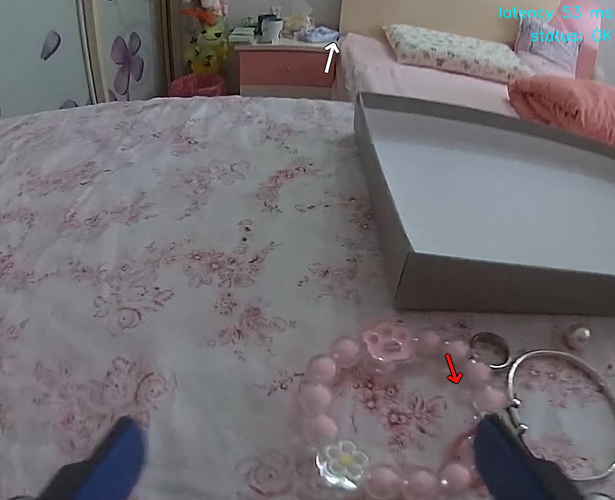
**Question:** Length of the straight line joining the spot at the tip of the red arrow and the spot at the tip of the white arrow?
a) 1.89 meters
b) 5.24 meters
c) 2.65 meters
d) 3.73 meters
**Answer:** a) 1.89 meters

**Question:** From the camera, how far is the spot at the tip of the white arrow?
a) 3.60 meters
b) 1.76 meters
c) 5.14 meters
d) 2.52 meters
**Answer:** b) 1.76 meters

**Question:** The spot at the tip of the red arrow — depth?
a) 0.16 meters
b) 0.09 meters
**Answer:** a) 0.16 meters

